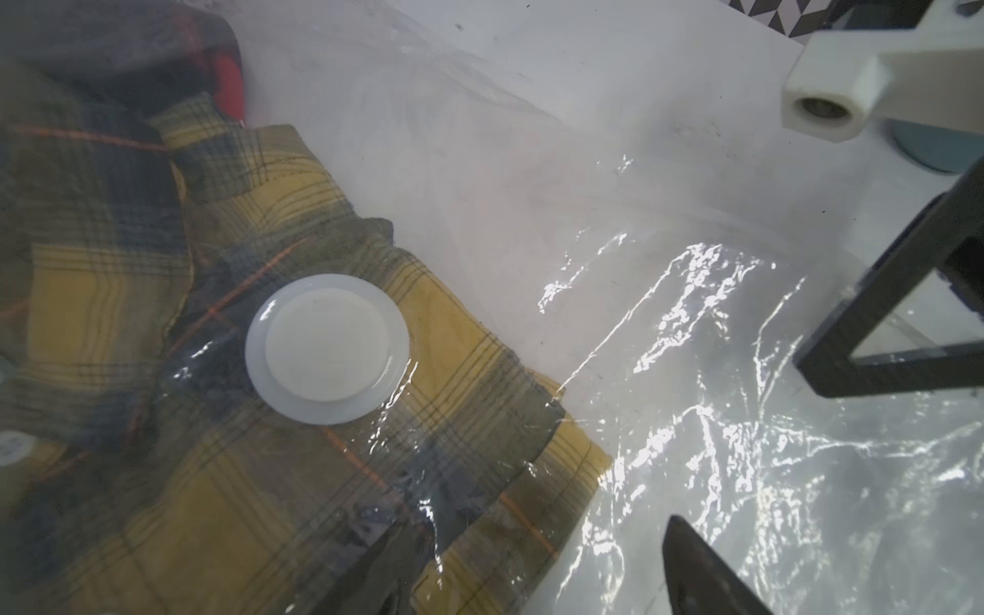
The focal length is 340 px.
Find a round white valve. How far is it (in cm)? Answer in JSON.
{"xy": [327, 348], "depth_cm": 14.0}
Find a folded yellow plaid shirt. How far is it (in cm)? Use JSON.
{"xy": [132, 330], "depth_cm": 12.9}
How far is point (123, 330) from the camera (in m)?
0.127
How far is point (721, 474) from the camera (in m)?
0.154
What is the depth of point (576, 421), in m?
0.158
